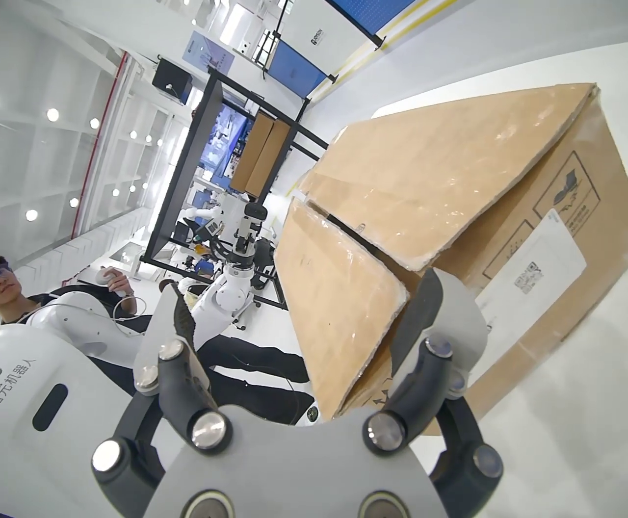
distance camera the spot at pixel (276, 120)
Reply in plain English.
The depth is 896 mm.
depth of the spot at pixel (323, 455)
Reply in plain English.
The camera is 52 mm from the spot at pixel (323, 455).
Measure how far the spot at pixel (172, 304) and the spot at pixel (446, 97) are from each other. Reply in plain English.
Straight line: 588 mm.
The spot at pixel (437, 77) or the spot at pixel (446, 97): which one is farther away from the camera? Reply in plain English.
Farther: the spot at pixel (437, 77)
Find the real distance, not the image one, between the spot at pixel (148, 30) and the spot at pixel (323, 455). Reply in plain English.
4159 mm
What is the Euclidean distance between the spot at pixel (276, 120) and the spot at pixel (437, 77)? Reply in plain English.
Looks like 1407 mm.
Depth to the spot at pixel (172, 304), please. Reply in plain English.
100 mm or so.
